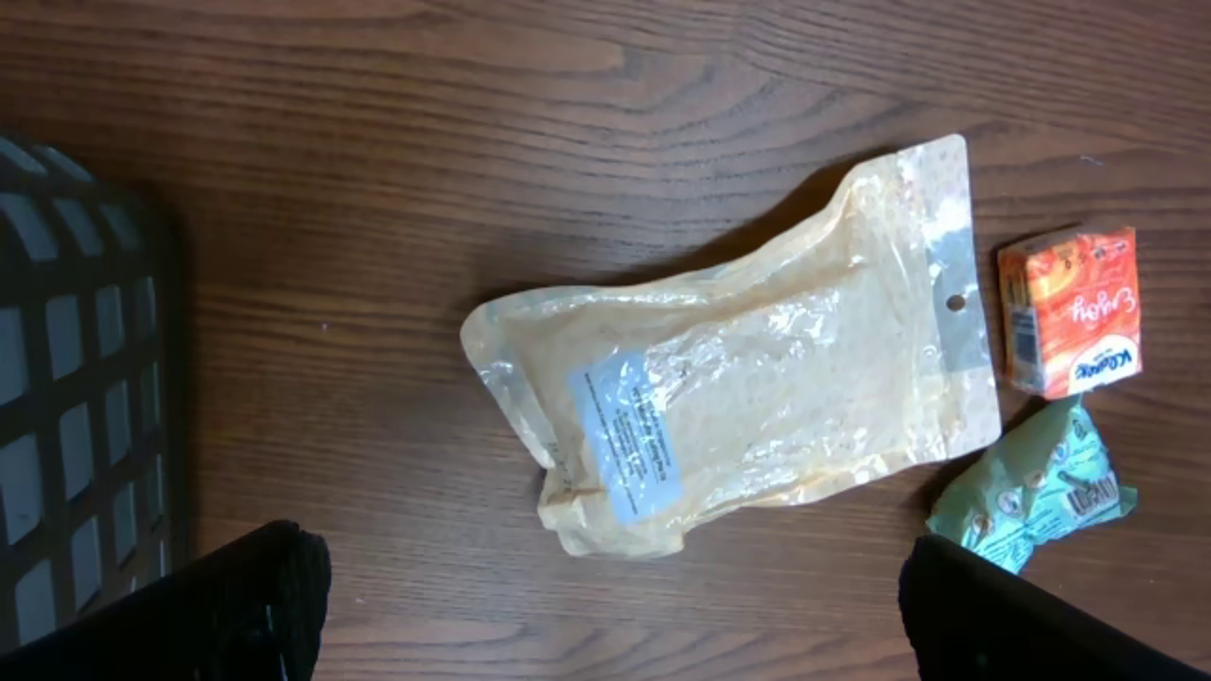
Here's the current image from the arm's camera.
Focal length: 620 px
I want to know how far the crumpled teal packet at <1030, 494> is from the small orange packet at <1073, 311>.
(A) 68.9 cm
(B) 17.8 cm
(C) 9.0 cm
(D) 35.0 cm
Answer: C
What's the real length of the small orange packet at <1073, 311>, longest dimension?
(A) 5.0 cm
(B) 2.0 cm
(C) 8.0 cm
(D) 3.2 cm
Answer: C
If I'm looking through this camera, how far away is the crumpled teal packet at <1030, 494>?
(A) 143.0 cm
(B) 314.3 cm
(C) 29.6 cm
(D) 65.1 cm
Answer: C
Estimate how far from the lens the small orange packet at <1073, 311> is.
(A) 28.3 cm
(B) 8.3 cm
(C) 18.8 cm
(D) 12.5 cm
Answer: A
